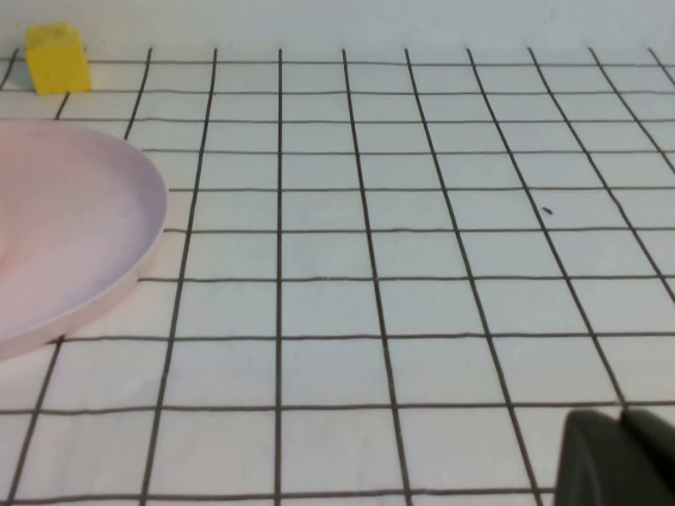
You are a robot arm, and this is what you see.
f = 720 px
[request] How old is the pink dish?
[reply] I can't tell its age from the photo.
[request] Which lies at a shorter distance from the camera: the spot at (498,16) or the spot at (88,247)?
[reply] the spot at (88,247)
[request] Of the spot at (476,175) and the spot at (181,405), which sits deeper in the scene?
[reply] the spot at (476,175)
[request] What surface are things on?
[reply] A white surface with a dark grid
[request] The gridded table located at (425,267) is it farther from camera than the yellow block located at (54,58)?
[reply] no
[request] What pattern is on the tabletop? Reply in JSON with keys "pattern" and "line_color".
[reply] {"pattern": "grid", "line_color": "black"}
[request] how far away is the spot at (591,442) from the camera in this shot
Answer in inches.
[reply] 4.0 inches
